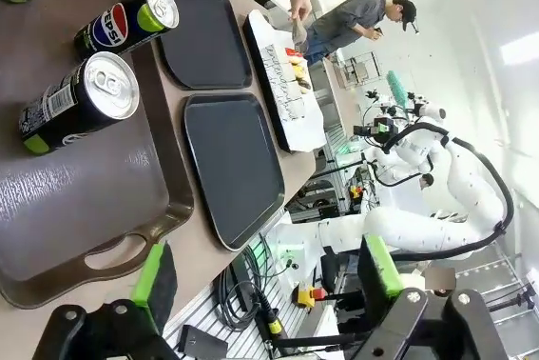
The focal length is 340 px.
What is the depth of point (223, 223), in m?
0.544
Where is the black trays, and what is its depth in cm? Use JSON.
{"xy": [232, 165], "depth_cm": 62.4}
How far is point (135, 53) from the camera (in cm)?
43.0
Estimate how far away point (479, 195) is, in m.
0.820
